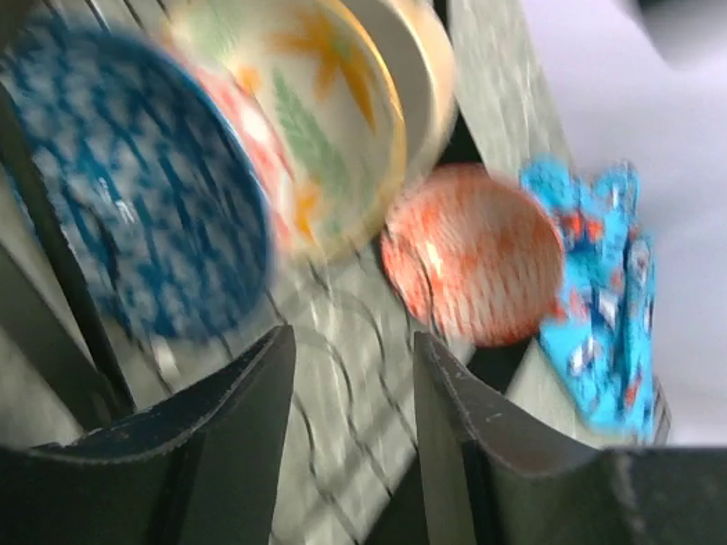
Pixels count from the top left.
point (611, 314) camera depth ... 24 in
estimated depth of point (544, 217) ... 12 in
d(point (245, 410), point (544, 217)) ... 10 in
true distance point (294, 321) to point (166, 412) ... 9 in
true distance point (540, 25) to point (327, 417) ... 24 in
d_depth(point (540, 25), point (245, 410)) ... 23 in
range to point (166, 412) ... 3 in
